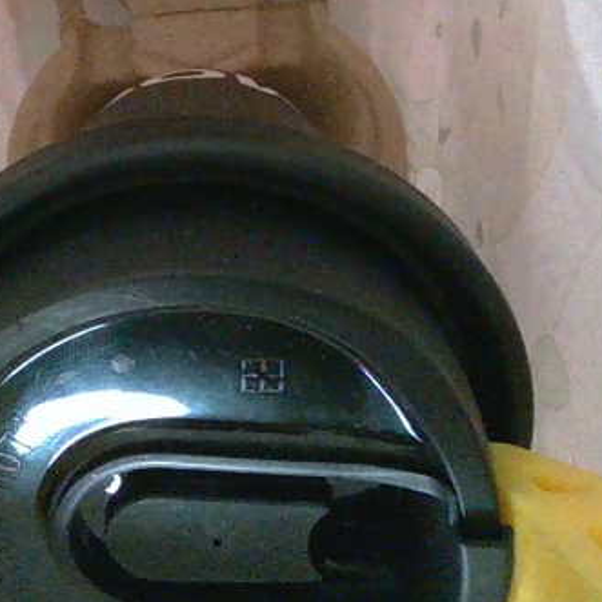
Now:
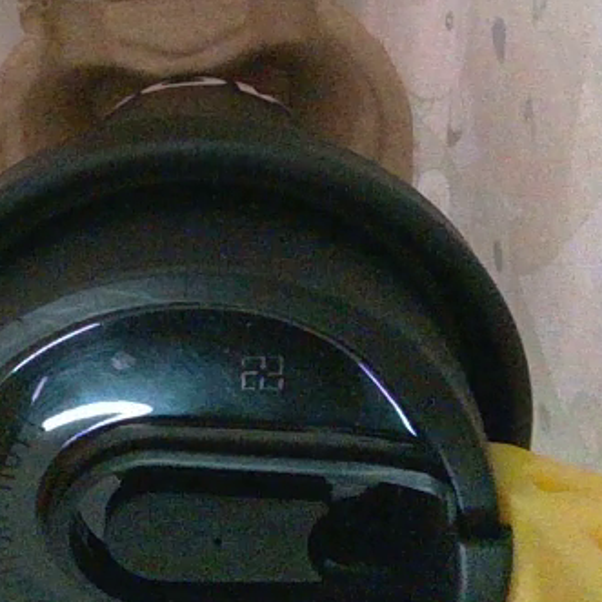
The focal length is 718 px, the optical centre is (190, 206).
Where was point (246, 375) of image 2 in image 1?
moved
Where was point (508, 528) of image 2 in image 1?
on the gripper
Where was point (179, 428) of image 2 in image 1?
moved
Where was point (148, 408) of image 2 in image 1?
moved
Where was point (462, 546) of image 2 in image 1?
on the gripper
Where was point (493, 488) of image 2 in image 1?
on the gripper
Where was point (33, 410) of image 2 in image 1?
moved
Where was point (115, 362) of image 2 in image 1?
moved
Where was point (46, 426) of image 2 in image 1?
moved
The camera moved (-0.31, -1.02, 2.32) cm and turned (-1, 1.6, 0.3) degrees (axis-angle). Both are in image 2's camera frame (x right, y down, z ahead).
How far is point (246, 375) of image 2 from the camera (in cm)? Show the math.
In image 1: it moved, so can't triangulate
Depth by eye: about 7.5 cm
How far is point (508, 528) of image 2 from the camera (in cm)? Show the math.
In image 1: it moves with the camera, so can't triangulate
Depth by eye: about 7.8 cm
